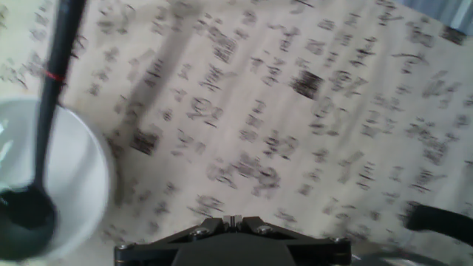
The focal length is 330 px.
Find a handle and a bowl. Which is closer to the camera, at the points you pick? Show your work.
Handle: at (429, 218), depth ≈ 34.2 cm
Bowl: at (79, 174), depth ≈ 43.4 cm
Compare the depths: 34.2 < 43.4
Closer: handle
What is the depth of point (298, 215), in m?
0.450
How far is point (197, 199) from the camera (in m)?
0.453
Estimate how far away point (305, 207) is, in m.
0.450
